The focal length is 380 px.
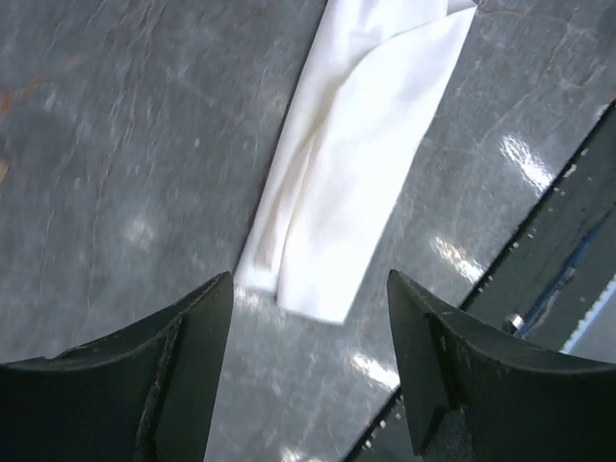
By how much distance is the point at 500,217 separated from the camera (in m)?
0.279

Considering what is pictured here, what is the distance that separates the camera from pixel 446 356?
0.084m

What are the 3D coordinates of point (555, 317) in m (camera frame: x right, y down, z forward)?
(0.205, 0.072, 0.316)

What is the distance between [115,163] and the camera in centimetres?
19.2

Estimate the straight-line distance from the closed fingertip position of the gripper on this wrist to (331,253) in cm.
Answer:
9.3

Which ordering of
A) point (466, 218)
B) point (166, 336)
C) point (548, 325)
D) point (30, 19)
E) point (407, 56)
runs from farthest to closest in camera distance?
point (548, 325), point (466, 218), point (407, 56), point (30, 19), point (166, 336)

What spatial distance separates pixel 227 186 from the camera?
0.212m

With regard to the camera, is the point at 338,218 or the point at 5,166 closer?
the point at 5,166

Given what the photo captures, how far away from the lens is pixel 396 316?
0.429ft

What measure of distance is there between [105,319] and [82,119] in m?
0.106

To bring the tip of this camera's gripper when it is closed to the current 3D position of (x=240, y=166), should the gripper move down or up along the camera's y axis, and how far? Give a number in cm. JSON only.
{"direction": "up", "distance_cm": 5.6}

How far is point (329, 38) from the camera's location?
0.203m

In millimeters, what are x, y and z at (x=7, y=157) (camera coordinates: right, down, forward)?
(-146, -36, 177)

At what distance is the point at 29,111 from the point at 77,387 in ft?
0.588

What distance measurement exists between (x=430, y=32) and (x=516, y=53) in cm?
7.2

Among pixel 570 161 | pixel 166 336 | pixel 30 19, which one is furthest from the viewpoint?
pixel 570 161

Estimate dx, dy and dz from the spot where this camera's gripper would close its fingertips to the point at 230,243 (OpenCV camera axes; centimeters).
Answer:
(-4.7, -1.2, 7.1)

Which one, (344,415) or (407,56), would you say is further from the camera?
(344,415)

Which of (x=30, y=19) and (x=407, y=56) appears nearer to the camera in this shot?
(x=30, y=19)

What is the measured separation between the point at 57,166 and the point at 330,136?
14.3 cm

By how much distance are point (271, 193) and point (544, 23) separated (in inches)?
8.64

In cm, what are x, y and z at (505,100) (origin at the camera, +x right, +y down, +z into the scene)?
(13.2, -9.1, 25.7)

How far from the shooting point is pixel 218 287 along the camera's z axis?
0.413 ft

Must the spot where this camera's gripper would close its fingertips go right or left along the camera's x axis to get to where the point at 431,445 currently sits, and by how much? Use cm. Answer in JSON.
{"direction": "right", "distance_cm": 3.1}

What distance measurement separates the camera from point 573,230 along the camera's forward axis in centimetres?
30.4

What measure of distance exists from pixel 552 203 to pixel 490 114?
0.095 m

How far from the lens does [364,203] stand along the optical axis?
0.240 meters
